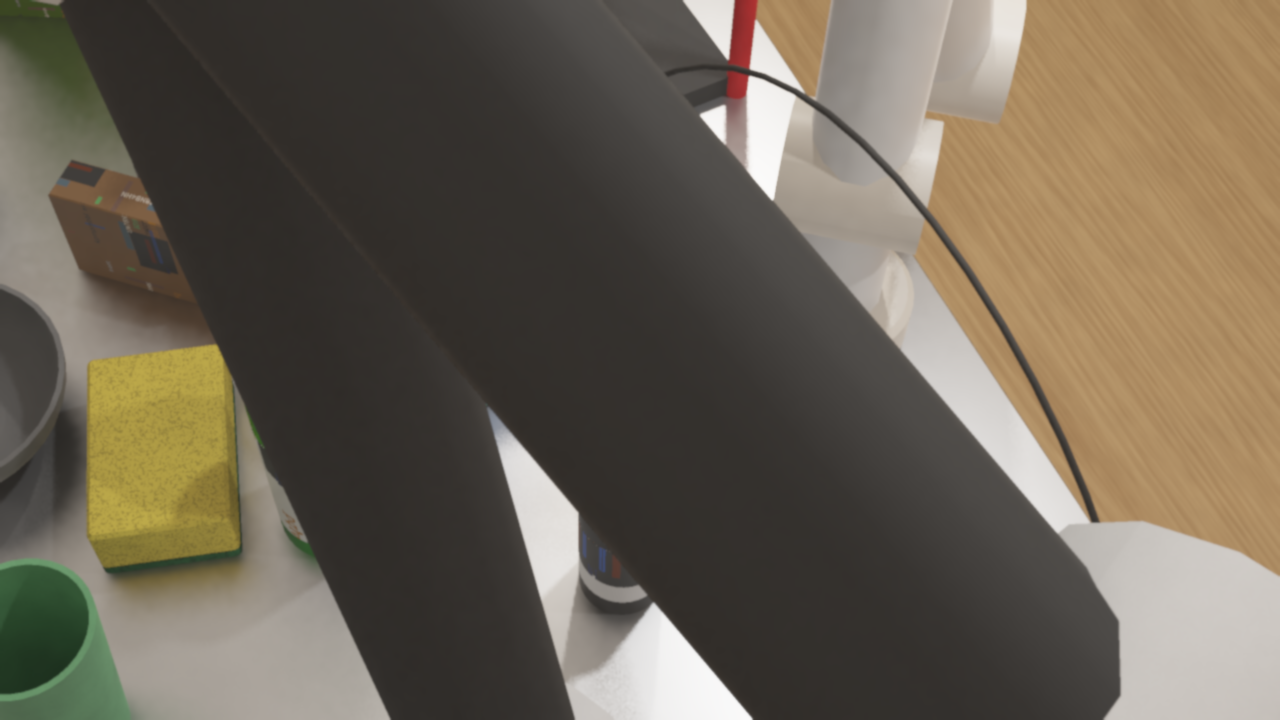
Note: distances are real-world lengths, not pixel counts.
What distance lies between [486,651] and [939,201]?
156.2 cm

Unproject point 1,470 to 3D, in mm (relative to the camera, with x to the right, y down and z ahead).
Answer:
(-323, 56, 872)

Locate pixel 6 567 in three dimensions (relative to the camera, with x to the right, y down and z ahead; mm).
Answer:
(-281, 92, 763)

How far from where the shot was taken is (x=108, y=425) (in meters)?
0.890

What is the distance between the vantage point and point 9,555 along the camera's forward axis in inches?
35.12

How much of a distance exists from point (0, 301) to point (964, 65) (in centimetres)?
53.5

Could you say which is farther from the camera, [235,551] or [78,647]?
[235,551]

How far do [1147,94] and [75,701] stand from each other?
170.7 centimetres

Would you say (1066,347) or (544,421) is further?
(1066,347)

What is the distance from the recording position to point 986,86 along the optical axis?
3.034 feet

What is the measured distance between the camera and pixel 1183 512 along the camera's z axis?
5.961 feet

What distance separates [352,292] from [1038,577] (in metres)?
0.194

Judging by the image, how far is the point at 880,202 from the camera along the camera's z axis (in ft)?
2.773

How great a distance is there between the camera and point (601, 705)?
2.806 feet

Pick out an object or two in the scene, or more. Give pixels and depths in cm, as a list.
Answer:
- sponge (162, 459): 88.0 cm

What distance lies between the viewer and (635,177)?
0.291m

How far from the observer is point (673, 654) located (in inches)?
34.30
